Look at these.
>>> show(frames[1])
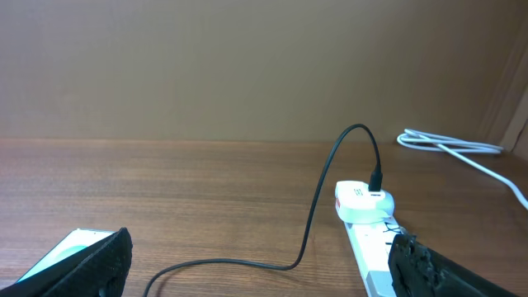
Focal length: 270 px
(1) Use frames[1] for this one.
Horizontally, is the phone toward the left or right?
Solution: Left.
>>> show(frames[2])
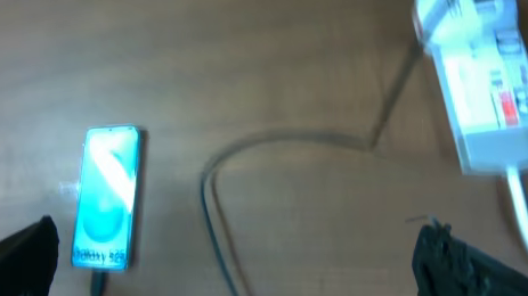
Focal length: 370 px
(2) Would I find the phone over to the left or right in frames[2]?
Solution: Left.
